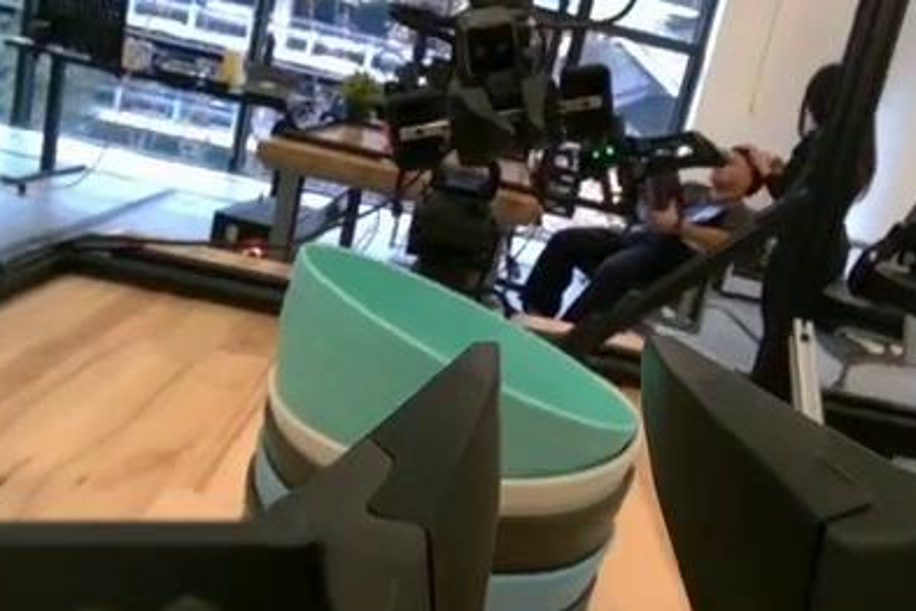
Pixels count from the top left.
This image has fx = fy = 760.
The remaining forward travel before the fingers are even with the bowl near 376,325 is 11 cm.
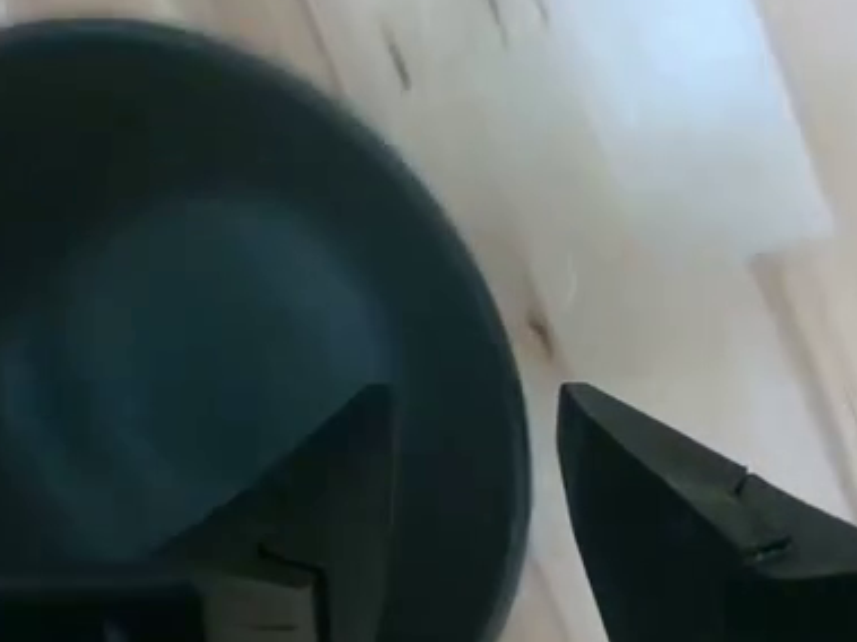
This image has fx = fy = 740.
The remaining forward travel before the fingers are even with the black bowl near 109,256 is 9 cm.
